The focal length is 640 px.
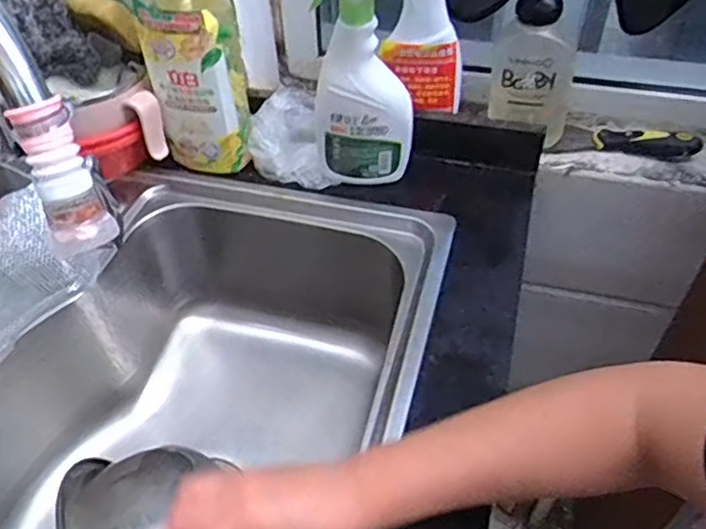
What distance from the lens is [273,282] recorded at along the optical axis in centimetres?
75.6

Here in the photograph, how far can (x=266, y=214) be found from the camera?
698 mm

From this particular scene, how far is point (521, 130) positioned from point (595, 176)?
0.342 feet

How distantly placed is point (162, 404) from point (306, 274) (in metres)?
0.23

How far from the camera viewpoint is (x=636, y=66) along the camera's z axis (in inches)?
35.75

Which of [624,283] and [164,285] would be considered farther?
[624,283]

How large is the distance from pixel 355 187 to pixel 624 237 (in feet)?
1.04

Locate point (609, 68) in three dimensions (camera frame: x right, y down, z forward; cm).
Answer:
(35.1, -26.9, 89.2)

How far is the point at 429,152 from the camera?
0.73m

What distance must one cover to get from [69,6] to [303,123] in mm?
281

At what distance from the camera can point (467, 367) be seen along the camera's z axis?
1.808 ft

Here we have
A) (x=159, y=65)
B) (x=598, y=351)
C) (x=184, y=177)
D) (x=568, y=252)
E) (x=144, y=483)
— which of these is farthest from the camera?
(x=598, y=351)

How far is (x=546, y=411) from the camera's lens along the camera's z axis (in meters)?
0.40

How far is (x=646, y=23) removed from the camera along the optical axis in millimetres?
724

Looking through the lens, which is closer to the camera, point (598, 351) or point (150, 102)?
point (150, 102)

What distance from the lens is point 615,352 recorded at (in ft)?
2.95

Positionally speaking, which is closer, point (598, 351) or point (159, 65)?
point (159, 65)

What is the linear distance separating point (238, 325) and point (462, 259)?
0.29m

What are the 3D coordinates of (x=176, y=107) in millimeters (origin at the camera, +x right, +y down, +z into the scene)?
(-191, -170, 683)

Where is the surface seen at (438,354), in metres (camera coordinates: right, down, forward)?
(0.073, 0.078, 0.555)

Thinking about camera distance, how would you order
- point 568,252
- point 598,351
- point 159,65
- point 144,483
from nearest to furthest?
1. point 144,483
2. point 159,65
3. point 568,252
4. point 598,351

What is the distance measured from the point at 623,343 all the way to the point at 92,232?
0.75m

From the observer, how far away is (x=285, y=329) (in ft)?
2.54
